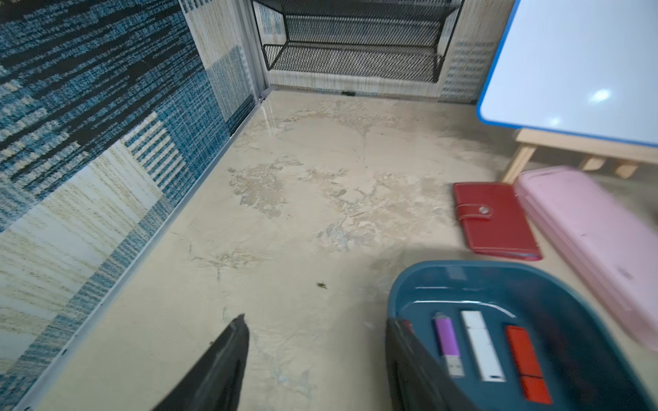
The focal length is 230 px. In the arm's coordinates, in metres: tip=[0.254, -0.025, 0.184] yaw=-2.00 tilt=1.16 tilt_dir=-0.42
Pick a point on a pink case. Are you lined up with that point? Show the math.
Pink case: pixel (558, 213)
Spot straight below the gripper: (326, 372)
Offset right in the image ≈ 0.288 m
Offset up in the image ≈ 0.145 m
Image right, in the arm's axes = (cos(yaw), sin(yaw)) = (cos(-2.00), sin(-2.00)) = (-0.416, -0.909)
Image up, in the arm's axes = (-sin(yaw), cos(yaw)) = (0.909, -0.416)
Move = offset right * image right + offset up * image up = 0.288 * (-0.416, -0.909) + 0.145 * (0.909, -0.416) = (0.012, -0.322) m
Goal = tip + move = (0.254, -0.025) + (0.012, -0.322) = (0.266, -0.347) m
Length of the move = sqrt(0.012^2 + (-0.322)^2) = 0.322 m
Lined up (within 0.02 m)? 0.322 >= 0.02, so no
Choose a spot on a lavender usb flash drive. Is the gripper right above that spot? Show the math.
Lavender usb flash drive: pixel (442, 320)
Spot straight below the gripper: (326, 372)
Offset right in the image ≈ 0.123 m
Offset up in the image ≈ 0.040 m
Image right, in the arm's axes = (cos(yaw), sin(yaw)) = (cos(-2.00), sin(-2.00)) = (-0.416, -0.909)
Image up, in the arm's axes = (-sin(yaw), cos(yaw)) = (0.909, -0.416)
Move = offset right * image right + offset up * image up = 0.123 * (-0.416, -0.909) + 0.040 * (0.909, -0.416) = (-0.015, -0.128) m
Goal = tip + move = (0.254, -0.025) + (-0.015, -0.128) = (0.239, -0.153) m
Length of the move = sqrt((-0.015)^2 + (-0.128)^2) = 0.129 m
Lined up (within 0.02 m)? 0.129 >= 0.02, so no
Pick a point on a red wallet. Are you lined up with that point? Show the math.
Red wallet: pixel (490, 211)
Spot straight below the gripper: (326, 372)
Offset right in the image ≈ 0.218 m
Offset up in the image ≈ 0.158 m
Image right, in the arm's axes = (cos(yaw), sin(yaw)) = (cos(-2.00), sin(-2.00)) = (-0.416, -0.909)
Image up, in the arm's axes = (-sin(yaw), cos(yaw)) = (0.909, -0.416)
Move = offset right * image right + offset up * image up = 0.218 * (-0.416, -0.909) + 0.158 * (0.909, -0.416) = (0.053, -0.264) m
Goal = tip + move = (0.254, -0.025) + (0.053, -0.264) = (0.307, -0.289) m
Length of the move = sqrt(0.053^2 + (-0.264)^2) = 0.269 m
Lined up (within 0.02 m)? 0.269 >= 0.02, so no
